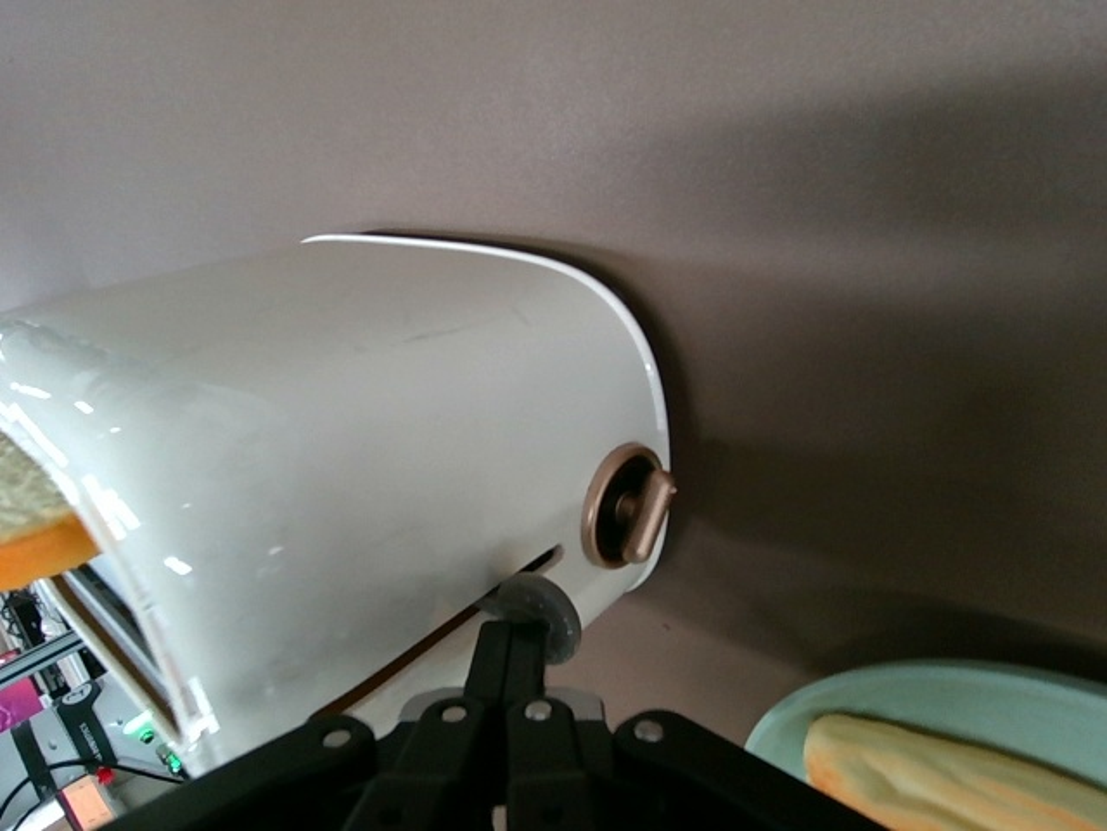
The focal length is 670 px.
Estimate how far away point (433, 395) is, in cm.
16.2
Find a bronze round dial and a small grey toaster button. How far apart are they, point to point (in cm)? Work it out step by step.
Bronze round dial: at (627, 504), depth ~ 20.2 cm
Small grey toaster button: at (540, 606), depth ~ 15.4 cm
Offset in the image plane ~ 3.0 cm
Depth offset = 20.2 - 15.4 = 4.8 cm
Straight-line distance = sqrt(offset in the image plane**2 + depth offset**2) = sqrt(3.0**2 + 4.8**2) = 5.7 cm
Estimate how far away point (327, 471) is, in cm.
13.9
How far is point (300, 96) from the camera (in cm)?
31.1
